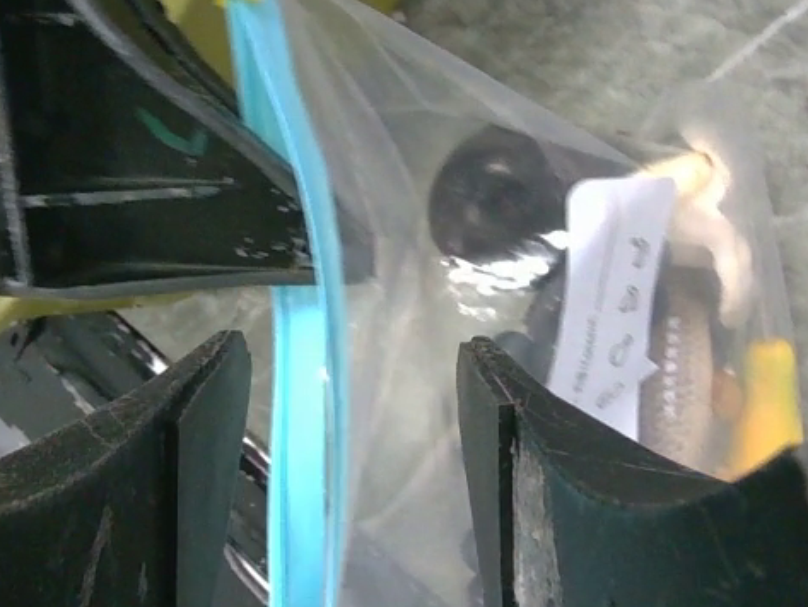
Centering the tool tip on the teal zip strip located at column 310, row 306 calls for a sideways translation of 0.012 m to the left.
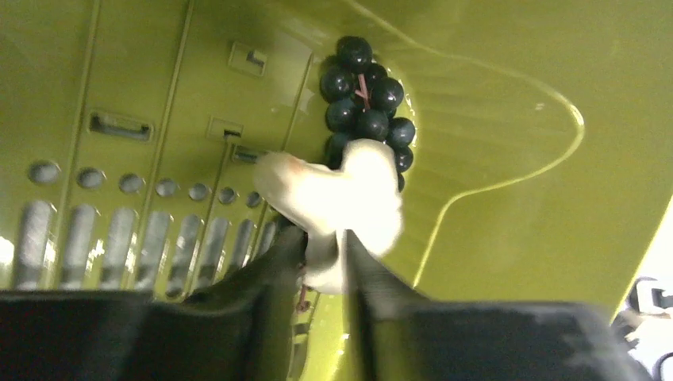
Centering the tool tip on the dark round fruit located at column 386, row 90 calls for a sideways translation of 0.035 m to the right.
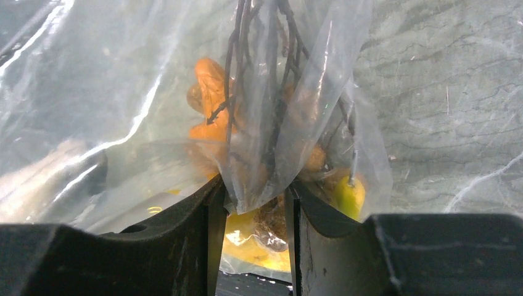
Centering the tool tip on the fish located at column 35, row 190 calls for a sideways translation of 0.223 m to the left.
